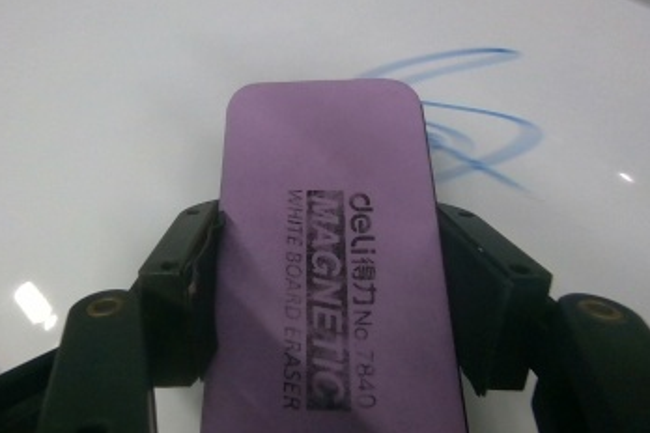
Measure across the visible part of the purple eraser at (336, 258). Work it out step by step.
Actual span ≈ 4.4 cm
Edges: (219, 258), (439, 258)
Span in pixels = 439 − 219 = 220 px
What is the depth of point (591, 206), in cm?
12.0
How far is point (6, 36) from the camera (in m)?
0.162
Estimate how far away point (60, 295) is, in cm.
12.1
